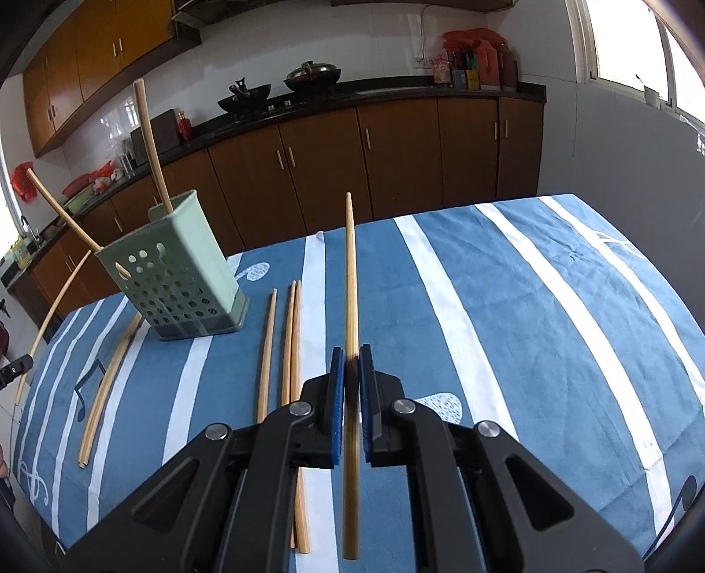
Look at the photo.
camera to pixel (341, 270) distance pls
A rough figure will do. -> 317 mm
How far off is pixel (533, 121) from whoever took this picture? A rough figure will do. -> 1131 mm
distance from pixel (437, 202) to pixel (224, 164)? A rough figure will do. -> 1186 mm
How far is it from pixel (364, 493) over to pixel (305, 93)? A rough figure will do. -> 1607 mm
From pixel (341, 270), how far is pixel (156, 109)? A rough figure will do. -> 2069 mm
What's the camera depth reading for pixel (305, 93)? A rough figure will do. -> 1195 mm
